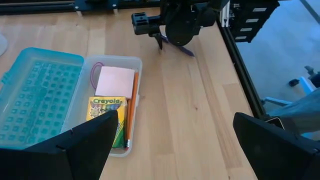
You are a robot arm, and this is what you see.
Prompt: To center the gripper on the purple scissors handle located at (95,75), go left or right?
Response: left

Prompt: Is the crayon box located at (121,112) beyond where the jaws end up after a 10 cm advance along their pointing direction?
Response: yes

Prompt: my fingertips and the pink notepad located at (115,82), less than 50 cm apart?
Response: yes

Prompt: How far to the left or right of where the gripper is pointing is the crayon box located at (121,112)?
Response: 8.5 cm to the left

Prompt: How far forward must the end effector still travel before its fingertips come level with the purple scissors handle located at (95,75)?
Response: about 26.8 cm

